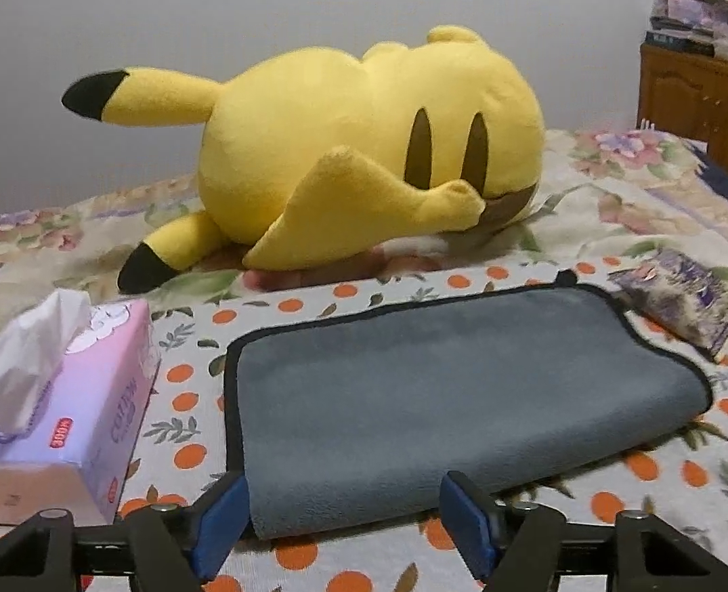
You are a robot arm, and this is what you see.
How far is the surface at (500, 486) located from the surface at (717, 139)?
1.590 meters.

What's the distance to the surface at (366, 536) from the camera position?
0.226 meters.

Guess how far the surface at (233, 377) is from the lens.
0.321 meters.

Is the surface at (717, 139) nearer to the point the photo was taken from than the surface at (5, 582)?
No.

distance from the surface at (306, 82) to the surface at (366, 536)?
0.413 meters.

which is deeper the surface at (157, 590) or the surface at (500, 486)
The surface at (500, 486).

